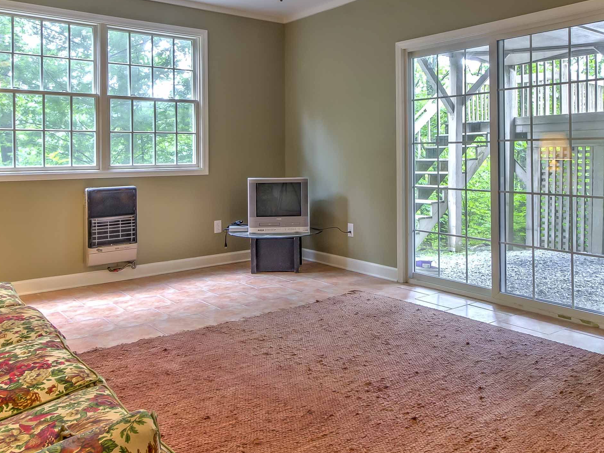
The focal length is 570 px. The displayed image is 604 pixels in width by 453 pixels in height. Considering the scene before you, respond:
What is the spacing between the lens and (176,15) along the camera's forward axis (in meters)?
5.09

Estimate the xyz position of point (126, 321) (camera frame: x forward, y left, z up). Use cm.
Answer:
(382, 113, -60)

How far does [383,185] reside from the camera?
4.74m

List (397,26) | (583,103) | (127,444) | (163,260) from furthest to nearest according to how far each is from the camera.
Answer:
(163,260), (397,26), (583,103), (127,444)

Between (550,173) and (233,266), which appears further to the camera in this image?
(233,266)

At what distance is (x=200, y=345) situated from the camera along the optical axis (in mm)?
3311

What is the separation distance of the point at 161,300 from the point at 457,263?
2233 millimetres

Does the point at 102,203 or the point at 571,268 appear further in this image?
the point at 102,203

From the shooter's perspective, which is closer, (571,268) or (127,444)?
(127,444)

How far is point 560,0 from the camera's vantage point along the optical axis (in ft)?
10.9

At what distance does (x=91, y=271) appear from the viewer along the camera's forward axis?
488 centimetres

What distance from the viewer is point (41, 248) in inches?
182

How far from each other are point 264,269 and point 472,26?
2704mm

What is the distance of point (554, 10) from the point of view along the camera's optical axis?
3.34 m

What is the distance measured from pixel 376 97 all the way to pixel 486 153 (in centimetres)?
120

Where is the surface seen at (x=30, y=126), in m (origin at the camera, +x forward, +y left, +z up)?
(4.52, 2.13, 0.81)

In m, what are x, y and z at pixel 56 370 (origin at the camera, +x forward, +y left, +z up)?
(1.73, 0.71, -0.41)

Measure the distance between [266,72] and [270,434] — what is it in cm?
415

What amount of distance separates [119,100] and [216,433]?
3429 millimetres

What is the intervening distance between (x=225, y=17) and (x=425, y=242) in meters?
2.88

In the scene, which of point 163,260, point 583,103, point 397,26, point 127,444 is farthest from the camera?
point 163,260

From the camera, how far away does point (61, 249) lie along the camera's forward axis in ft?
15.5

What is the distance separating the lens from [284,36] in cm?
575
